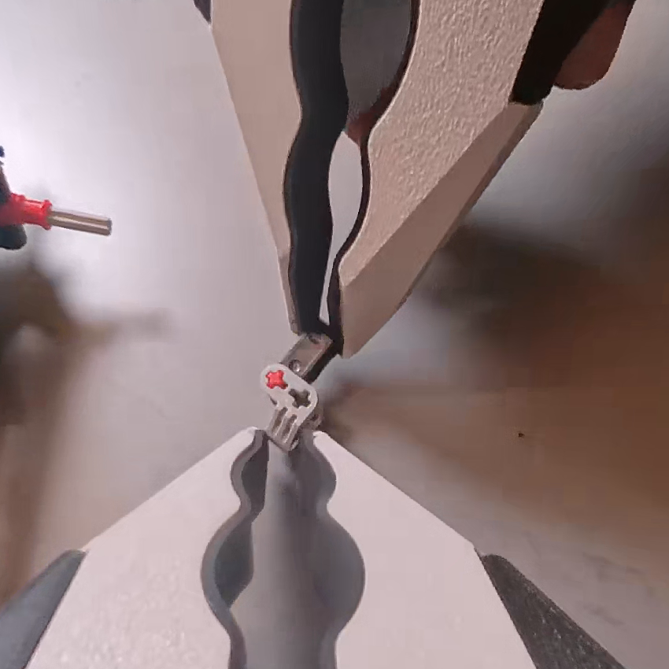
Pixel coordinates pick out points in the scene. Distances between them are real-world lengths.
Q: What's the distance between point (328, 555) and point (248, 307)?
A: 9.4 cm
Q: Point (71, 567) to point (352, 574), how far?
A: 4.2 cm
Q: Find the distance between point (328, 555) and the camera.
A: 10.0 cm
